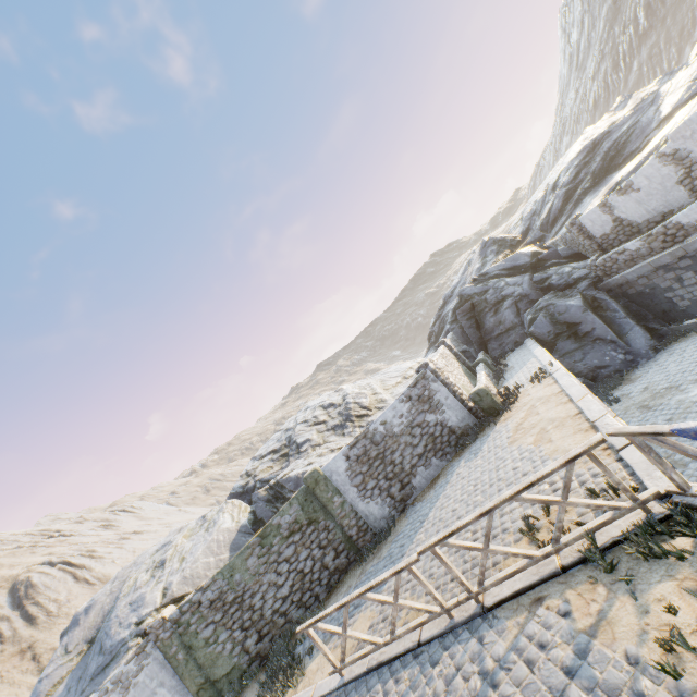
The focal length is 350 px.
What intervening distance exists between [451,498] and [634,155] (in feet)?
82.4

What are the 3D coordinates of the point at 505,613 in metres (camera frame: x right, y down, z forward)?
(2.36, 3.97, 5.22)

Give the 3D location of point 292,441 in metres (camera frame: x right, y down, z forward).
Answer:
(-3.37, 5.60, 20.97)

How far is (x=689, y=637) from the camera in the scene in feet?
10.9

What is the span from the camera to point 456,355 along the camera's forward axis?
62.4 feet

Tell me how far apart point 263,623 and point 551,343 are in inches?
675

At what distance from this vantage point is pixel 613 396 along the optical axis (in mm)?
14359

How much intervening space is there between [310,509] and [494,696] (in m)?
8.33

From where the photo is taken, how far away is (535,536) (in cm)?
607

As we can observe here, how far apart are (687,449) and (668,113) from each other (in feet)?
87.9

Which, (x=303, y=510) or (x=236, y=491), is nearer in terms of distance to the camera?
(x=303, y=510)

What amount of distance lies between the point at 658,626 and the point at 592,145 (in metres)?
31.2

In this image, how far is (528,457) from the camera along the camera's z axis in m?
8.48

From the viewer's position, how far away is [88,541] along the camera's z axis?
4225 cm

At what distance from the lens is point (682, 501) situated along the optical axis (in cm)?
435

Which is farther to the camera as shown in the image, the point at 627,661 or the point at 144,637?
the point at 144,637

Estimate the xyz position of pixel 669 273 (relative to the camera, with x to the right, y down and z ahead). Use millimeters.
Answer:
(12719, -2958, 13820)

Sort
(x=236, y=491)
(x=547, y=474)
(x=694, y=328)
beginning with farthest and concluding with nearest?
(x=236, y=491), (x=694, y=328), (x=547, y=474)

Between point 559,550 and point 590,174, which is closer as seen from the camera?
point 559,550

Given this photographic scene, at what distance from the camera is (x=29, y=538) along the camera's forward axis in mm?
53312

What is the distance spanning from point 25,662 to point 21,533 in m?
42.6

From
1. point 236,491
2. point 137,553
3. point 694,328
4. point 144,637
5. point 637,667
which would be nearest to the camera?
point 637,667

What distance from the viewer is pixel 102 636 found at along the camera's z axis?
41.2 feet
